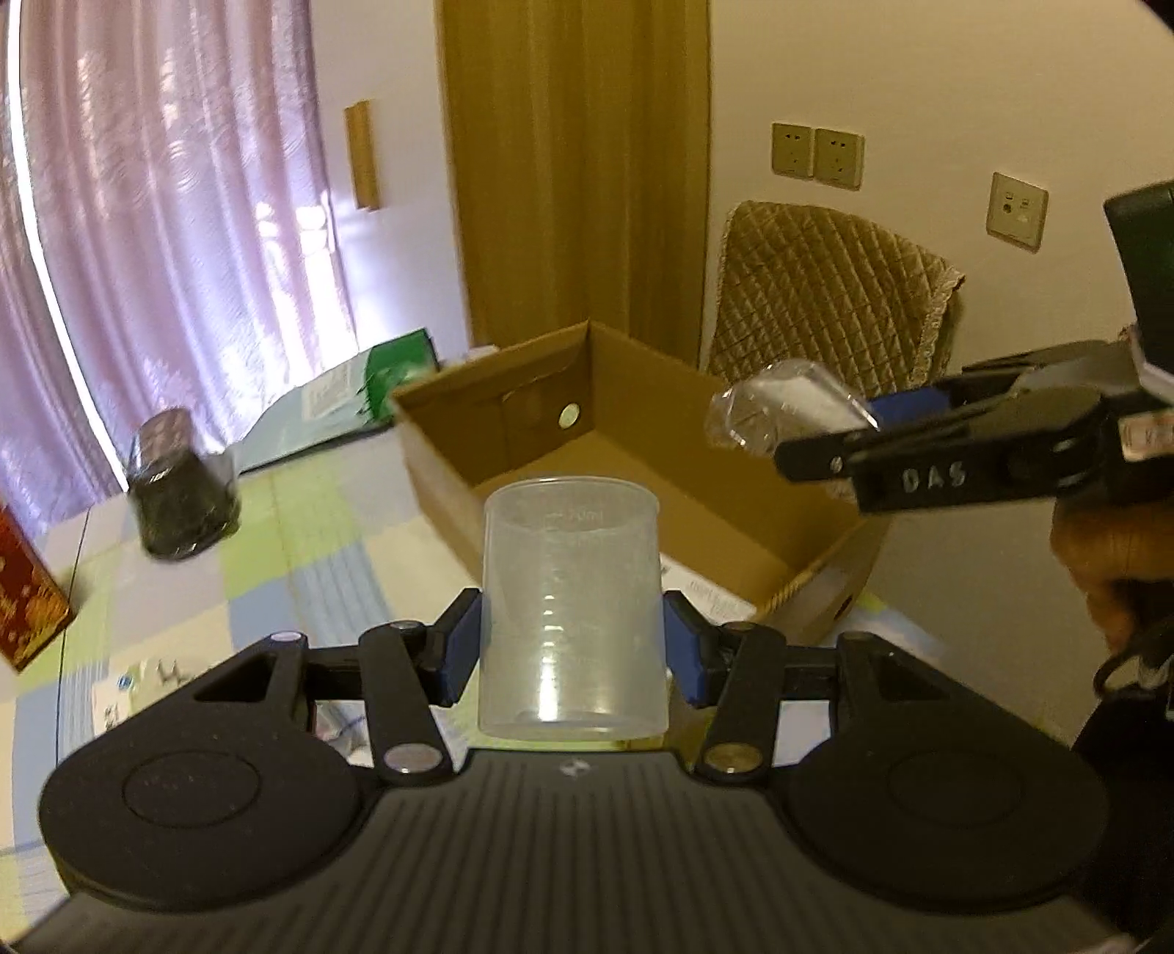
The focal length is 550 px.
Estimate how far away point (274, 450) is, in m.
0.574
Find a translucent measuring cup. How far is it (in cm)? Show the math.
Position in the image: (572, 617)
Endpoints: (483, 608), (661, 608)
Size in the image = 661 - 483 = 178 px
Physical size ≈ 4.6 cm
Distance = focal length · physical size / size in the image = 550 · 4.6 / 178 = 14.2 cm
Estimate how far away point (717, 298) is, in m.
0.915
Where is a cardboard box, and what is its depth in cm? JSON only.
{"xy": [797, 551], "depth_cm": 41.1}
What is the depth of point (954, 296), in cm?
61.4
